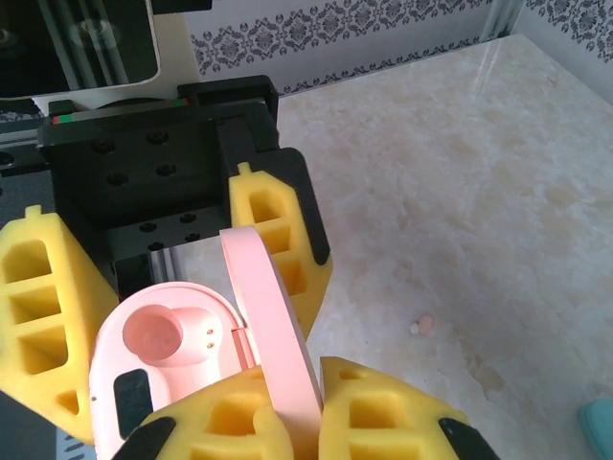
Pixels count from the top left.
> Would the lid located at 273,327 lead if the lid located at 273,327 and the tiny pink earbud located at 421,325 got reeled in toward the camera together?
yes
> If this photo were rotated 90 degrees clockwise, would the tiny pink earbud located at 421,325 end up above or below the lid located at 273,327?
below
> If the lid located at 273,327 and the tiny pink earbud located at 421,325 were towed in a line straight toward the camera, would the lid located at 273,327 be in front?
yes
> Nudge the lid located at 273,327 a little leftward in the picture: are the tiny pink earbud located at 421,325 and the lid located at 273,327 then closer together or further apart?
further apart
